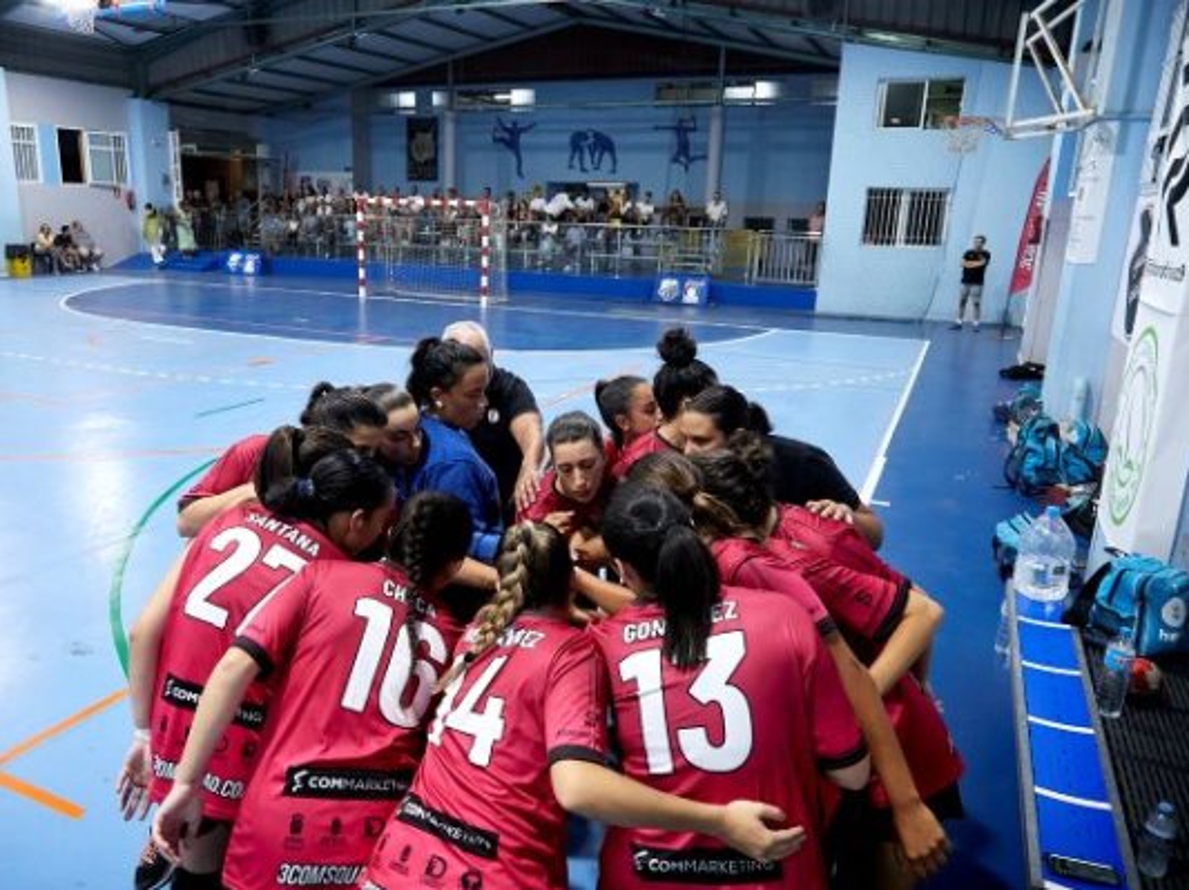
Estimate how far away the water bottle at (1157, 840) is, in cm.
296.1
